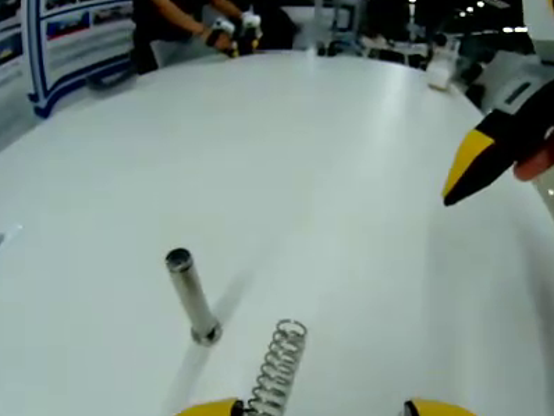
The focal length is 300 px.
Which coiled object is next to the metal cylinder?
A metal spring is next to the metal cylinder.
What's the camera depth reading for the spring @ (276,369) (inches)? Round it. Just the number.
5
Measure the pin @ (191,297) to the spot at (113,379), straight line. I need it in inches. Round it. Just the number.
3
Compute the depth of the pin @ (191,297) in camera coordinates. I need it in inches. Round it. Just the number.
5
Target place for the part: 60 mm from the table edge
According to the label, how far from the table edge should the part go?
60 mm
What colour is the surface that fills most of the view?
The surface is white.
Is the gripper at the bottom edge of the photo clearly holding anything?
No, it isn't clearly holding anything, though the spring is close to one of its fingers.
